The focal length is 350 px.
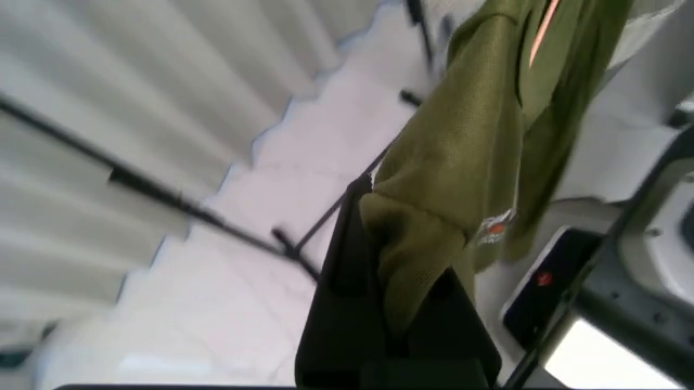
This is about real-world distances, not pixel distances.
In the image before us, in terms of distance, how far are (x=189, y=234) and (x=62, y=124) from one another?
24.05 inches

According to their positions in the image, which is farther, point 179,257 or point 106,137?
point 179,257

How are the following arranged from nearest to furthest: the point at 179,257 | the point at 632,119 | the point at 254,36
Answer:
the point at 632,119
the point at 254,36
the point at 179,257

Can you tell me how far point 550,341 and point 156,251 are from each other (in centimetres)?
154.5

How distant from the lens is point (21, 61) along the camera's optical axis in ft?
2.911

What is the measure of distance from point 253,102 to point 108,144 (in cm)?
52.4

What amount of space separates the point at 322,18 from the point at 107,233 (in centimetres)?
116.3

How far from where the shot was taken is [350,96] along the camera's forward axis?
1461mm

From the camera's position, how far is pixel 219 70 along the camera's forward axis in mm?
1236

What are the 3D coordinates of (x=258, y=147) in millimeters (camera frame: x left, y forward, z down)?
(370, 1530, -213)

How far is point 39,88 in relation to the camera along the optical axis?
94.2 cm

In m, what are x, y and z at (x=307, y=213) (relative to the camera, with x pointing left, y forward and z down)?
(0.136, 1.317, 0.064)

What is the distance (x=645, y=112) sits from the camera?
103.3 centimetres

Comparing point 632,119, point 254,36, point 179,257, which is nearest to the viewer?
point 632,119

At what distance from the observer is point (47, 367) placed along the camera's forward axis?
1450 mm

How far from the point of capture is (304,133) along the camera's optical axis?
57.93 inches

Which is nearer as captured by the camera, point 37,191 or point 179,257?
point 37,191

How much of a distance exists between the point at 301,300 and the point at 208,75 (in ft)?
2.789

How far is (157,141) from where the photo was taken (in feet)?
4.076

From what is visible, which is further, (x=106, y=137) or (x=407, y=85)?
(x=407, y=85)

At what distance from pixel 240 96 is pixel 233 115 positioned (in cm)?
8.9

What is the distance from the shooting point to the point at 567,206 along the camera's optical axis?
0.794 metres

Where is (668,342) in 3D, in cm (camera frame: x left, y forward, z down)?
(-26.3, 28.3, 11.8)
